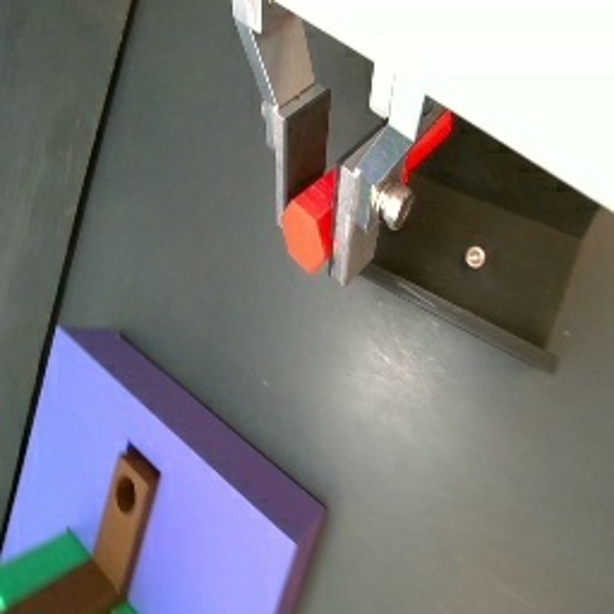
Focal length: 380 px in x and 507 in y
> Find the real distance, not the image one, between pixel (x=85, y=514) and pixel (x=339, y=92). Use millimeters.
299 mm
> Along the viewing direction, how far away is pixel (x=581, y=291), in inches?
8.1 in.
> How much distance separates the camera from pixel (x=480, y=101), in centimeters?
Estimated at 6.7 cm.
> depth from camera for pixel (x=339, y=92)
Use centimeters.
Looks like 26.8 cm.
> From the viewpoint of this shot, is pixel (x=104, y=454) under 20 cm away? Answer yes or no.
No.
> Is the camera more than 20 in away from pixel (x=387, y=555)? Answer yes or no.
No.
